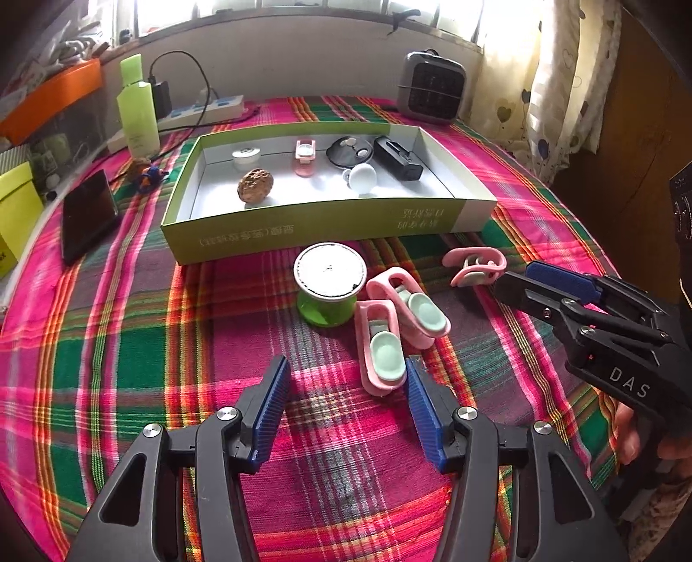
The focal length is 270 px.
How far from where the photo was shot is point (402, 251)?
0.180 m

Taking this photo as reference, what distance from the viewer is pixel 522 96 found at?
17.87 inches

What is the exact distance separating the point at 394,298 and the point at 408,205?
6.9cm

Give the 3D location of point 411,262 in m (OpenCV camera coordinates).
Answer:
(0.044, -0.021, 0.175)

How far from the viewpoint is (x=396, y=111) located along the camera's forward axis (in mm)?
410

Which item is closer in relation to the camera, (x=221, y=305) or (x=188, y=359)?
(x=188, y=359)

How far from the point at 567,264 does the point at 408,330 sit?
21.3 cm

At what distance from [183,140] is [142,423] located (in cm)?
35.1

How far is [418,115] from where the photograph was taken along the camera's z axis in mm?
375

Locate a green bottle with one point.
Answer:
(137, 108)

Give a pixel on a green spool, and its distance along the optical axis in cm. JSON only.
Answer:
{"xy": [329, 282], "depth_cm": 11.9}

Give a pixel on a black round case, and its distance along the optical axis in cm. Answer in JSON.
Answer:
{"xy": [349, 151], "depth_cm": 22.7}

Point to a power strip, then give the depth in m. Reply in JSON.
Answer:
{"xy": [224, 109], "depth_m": 0.309}

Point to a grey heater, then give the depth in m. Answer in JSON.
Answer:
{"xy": [432, 87], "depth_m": 0.329}

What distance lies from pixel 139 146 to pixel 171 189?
0.142 metres

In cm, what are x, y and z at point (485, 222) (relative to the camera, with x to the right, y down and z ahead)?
(11.7, -6.0, 19.7)

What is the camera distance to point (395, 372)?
109 mm

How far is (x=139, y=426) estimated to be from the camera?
94mm

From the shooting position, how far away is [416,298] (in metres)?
0.130

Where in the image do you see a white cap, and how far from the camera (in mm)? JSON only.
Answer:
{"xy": [245, 156], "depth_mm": 204}

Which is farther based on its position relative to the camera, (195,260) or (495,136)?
(495,136)

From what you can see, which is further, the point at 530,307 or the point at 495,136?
the point at 495,136

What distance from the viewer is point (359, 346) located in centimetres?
12.2
